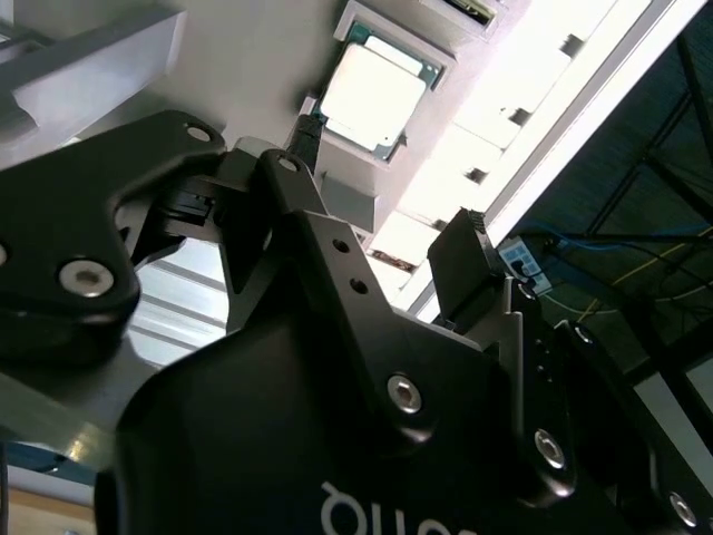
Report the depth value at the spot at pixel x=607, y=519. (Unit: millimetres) Around 78 mm.
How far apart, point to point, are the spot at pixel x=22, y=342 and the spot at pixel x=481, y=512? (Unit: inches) approx 2.7 in
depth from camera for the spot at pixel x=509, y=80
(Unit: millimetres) It's about 227 mm away.
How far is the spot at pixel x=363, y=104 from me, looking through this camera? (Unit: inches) Roughly 8.5 in.
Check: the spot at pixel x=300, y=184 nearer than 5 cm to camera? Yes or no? no
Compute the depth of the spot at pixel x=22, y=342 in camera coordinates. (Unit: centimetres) The depth is 5.8 cm.
